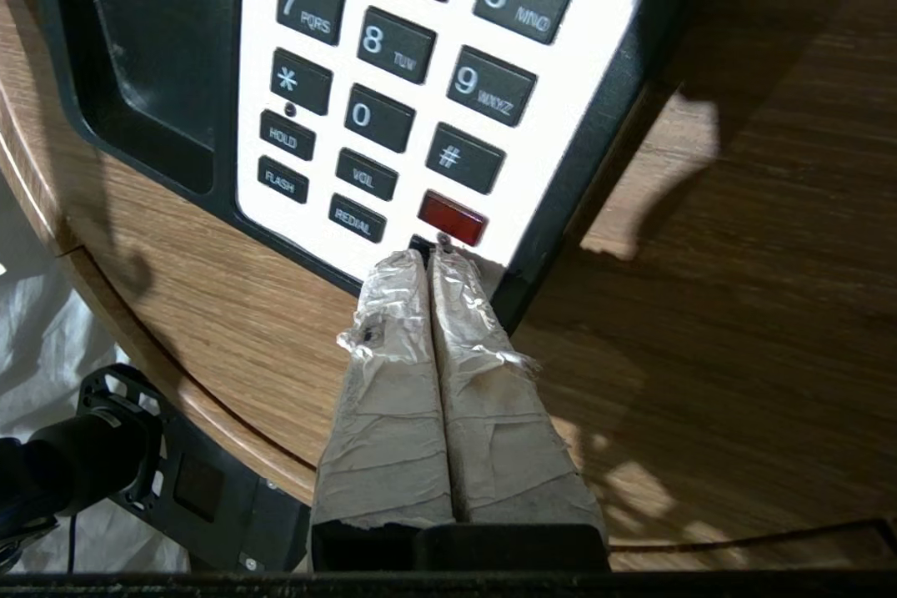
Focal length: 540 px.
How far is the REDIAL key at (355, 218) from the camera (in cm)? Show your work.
Physical span ≈ 1.4 cm
Edge pixels: (331, 205), (382, 232)
Apparent span = √((382 − 331)² + (232 − 205)²) = 58 px
Depth = focal length × physical span / apparent span = 540 × 1.4 / 58 = 13.0 cm
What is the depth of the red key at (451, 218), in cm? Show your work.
Physical span ≈ 1.4 cm
Edge pixels: (422, 204), (482, 234)
Apparent span = √((482 − 422)² + (234 − 204)²) = 67 px
Depth = focal length × physical span / apparent span = 540 × 1.4 / 67 = 11.3 cm
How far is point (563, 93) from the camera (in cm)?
9.0
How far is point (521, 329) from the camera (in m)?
0.157
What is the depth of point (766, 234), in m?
0.118
